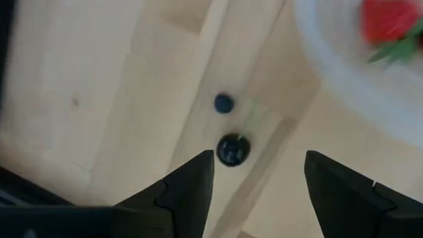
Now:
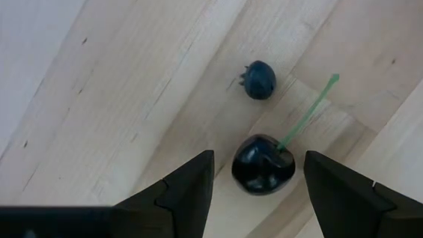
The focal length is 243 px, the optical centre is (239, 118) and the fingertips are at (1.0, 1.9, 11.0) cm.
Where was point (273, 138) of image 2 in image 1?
[236, 133]
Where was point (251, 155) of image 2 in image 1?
[225, 145]
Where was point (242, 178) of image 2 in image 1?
[222, 156]
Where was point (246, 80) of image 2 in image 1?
[216, 105]
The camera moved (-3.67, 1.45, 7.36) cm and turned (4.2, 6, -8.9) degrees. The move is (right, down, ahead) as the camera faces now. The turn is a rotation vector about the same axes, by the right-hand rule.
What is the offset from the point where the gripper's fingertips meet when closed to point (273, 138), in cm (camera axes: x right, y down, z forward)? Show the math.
Match in image 1: (236, 133)
Lens distortion: small
Without the rotation = (236, 133) rotated by (-4.2, -6, 8.9) degrees = (207, 148)
Parallax in x = 207 - 273 = -66 px
Pixels from centre = 207 - 239 = -32 px
Depth = (focal length * move right - pixels from centre * move ahead) / parallax = (243 * (-3.67) - (-32) * 7.36) / (-66) = (-891.81 - (-235.52)) / (-66) = -656.29 / (-66) = 9.9 cm
Right of the camera = (x - centre x) * depth / focal length = (273 - 239) * 9.9 / 243 = 1.4 cm
Down from the camera = (y - centre y) * depth / focal length = (138 - 118) * 9.9 / 243 = 0.8 cm
Offset = (right, down, depth) - fingertips = (1.4, 0.8, 9.9) - (1.0, 1.9, 11.0) = (0.4, -1.1, -1.1) cm
Would the fingertips close on that exact spot? maybe
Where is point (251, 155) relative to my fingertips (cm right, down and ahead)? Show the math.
Match in image 1: (225, 145)
Lens distortion: small
Without the rotation = (225, 145) rotated by (-4.2, -6, 8.9) degrees = (193, 159)
Parallax in x = 193 - 251 = -58 px
Pixels from centre = 193 - 239 = -46 px
Depth = (focal length * move right - pixels from centre * move ahead) / parallax = (243 * (-3.67) - (-46) * 7.36) / (-58) = (-891.81 - (-338.56)) / (-58) = -553.25 / (-58) = 9.5 cm
Right of the camera = (x - centre x) * depth / focal length = (251 - 239) * 9.5 / 243 = 0.5 cm
Down from the camera = (y - centre y) * depth / focal length = (155 - 118) * 9.5 / 243 = 1.4 cm
Offset = (right, down, depth) - fingertips = (0.5, 1.4, 9.5) - (1.0, 1.9, 11.0) = (-0.5, -0.5, -1.5) cm
Would the fingertips close on that exact spot? yes
